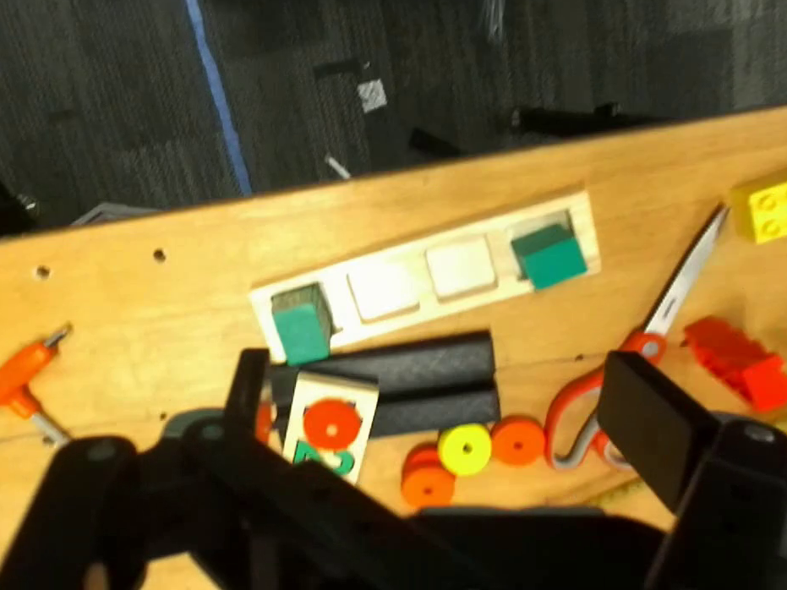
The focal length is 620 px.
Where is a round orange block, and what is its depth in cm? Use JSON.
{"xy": [516, 432], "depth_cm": 42.3}
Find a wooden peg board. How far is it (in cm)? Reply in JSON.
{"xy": [449, 271], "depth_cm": 38.9}
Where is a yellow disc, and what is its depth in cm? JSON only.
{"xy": [464, 445], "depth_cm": 42.5}
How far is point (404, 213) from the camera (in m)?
0.385
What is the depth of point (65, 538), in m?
0.087
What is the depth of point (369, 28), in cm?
119.9
